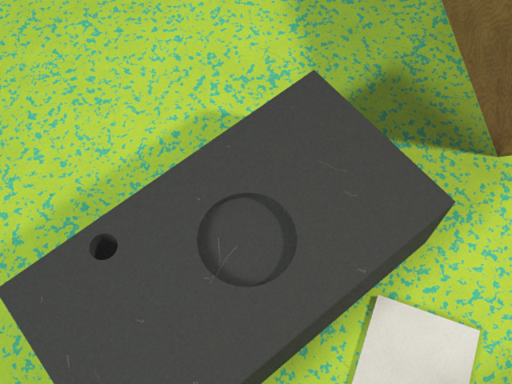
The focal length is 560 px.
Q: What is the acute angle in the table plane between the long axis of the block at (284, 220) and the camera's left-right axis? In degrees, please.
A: 39
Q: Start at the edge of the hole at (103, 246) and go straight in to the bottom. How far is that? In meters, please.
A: 0.017
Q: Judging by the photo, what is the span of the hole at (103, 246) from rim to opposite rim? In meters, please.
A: 0.012
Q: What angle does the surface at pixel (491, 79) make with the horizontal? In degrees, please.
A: 90
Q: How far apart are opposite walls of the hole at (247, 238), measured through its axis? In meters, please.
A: 0.042
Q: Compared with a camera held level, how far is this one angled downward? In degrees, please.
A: 64
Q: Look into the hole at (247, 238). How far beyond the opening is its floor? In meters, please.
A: 0.005
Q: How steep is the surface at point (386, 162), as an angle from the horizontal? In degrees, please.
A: 0
